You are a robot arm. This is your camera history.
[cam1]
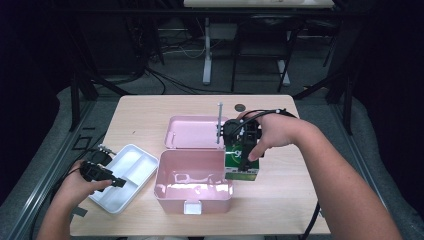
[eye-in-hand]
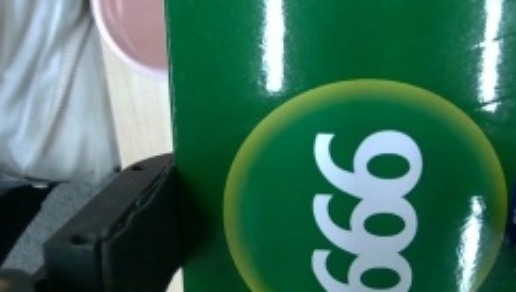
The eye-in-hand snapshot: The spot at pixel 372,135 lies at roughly 80 mm from the camera.
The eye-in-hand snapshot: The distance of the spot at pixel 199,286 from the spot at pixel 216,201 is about 19 mm.
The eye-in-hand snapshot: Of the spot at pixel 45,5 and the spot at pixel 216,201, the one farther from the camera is the spot at pixel 45,5.
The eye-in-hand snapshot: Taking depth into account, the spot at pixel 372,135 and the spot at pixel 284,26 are 24 mm apart.
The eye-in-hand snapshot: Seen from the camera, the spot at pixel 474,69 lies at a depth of 74 mm.
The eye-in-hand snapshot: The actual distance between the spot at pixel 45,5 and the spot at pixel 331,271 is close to 334 mm.
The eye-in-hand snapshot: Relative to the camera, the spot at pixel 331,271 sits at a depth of 88 mm.
